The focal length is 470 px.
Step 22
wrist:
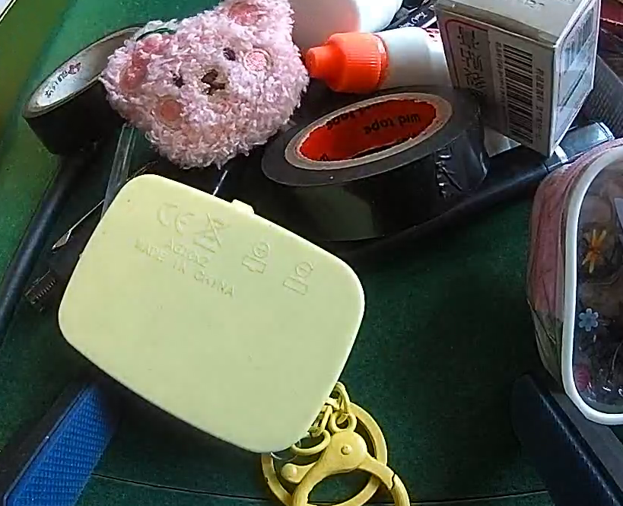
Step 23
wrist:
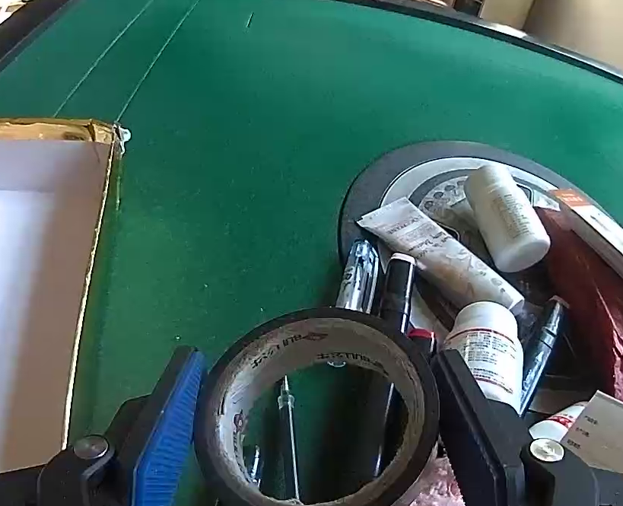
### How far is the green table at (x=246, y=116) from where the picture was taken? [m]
0.304 m

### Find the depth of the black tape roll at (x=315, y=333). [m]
0.117 m

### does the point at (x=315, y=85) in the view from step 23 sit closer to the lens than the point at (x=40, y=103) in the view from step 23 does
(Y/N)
N

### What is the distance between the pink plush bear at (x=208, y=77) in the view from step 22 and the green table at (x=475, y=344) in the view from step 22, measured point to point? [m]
0.099 m

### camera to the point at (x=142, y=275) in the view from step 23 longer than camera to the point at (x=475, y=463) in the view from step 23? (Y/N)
Y

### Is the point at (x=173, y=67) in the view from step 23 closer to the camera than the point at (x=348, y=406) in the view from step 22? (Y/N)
N

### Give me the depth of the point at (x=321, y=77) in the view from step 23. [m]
0.358 m

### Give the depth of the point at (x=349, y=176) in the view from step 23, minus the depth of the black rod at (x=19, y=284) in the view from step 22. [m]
0.157 m

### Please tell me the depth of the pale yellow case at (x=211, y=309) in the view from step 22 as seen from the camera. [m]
0.087 m

